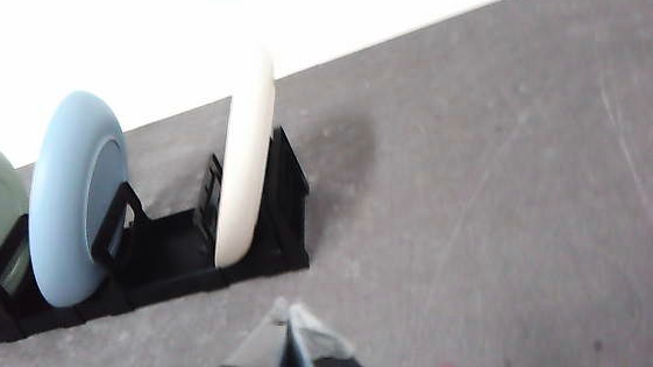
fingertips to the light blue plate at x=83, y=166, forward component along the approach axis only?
Around 29.3 cm.
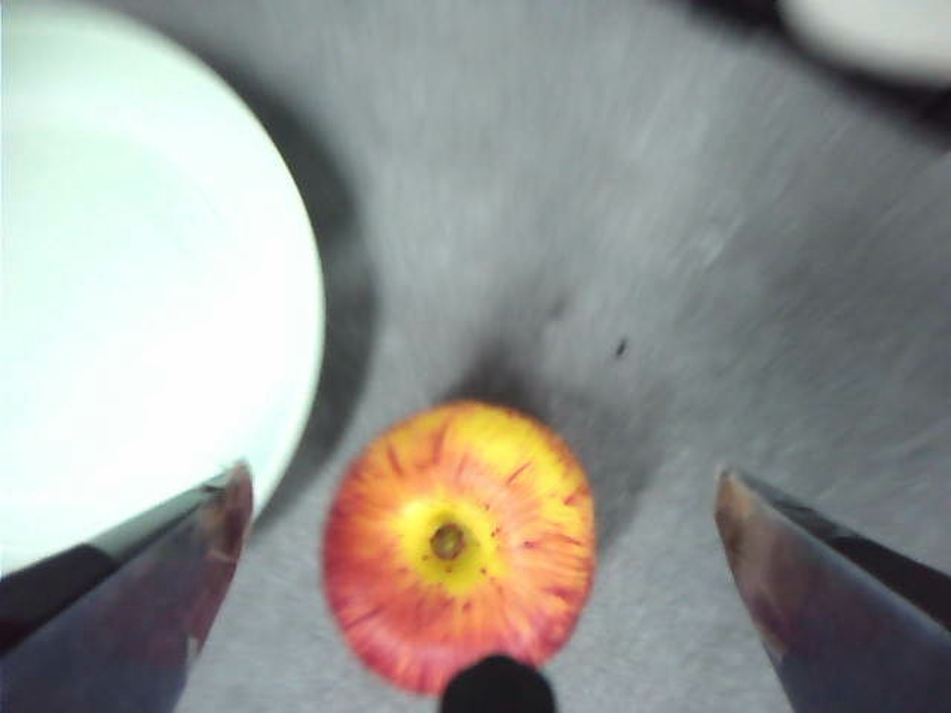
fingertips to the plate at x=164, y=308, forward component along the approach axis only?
Around 9.4 cm.
